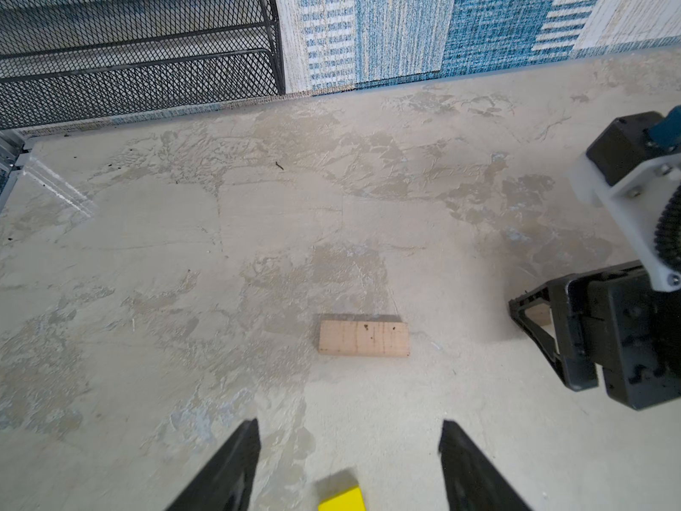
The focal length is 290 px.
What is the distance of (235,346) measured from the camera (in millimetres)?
260

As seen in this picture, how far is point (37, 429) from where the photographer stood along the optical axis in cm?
24.3

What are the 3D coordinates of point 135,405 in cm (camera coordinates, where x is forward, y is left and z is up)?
(24.5, 16.8, -11.6)

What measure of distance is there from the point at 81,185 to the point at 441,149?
1.443ft

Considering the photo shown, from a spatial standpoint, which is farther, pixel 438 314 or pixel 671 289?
pixel 438 314

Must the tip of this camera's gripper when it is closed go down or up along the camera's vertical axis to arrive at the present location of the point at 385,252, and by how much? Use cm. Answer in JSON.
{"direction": "up", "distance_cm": 5.2}

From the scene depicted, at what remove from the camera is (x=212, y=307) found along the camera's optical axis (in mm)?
277

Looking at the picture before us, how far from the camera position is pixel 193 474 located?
222mm

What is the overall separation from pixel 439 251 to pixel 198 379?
0.803 feet

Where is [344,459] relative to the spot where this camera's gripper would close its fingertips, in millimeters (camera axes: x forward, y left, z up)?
(123, -1, -94)

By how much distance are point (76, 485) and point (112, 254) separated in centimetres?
18.8

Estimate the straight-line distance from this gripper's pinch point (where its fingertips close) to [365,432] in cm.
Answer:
15.3

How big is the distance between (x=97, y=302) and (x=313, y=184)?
24.1 cm

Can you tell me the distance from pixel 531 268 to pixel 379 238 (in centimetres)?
14.9

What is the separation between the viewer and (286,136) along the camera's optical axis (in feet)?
1.212

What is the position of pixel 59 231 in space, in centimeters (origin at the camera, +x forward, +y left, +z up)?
(32.8, 31.2, 2.5)

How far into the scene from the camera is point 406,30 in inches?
14.73

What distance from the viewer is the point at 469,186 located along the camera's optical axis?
31.7 centimetres

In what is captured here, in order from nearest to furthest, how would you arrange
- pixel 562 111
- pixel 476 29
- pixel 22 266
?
pixel 22 266
pixel 562 111
pixel 476 29

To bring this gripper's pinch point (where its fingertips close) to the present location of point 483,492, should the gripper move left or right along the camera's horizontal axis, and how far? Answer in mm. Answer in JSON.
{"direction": "right", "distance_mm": 29}

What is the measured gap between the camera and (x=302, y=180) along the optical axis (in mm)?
336

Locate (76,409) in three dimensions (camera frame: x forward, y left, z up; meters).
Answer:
(0.247, 0.218, -0.119)

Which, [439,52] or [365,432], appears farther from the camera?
[439,52]

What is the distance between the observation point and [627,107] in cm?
35.4

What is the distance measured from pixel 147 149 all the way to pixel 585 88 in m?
0.591

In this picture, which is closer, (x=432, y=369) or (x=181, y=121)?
(x=432, y=369)

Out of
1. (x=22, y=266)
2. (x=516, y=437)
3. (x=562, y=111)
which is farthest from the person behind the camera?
(x=562, y=111)
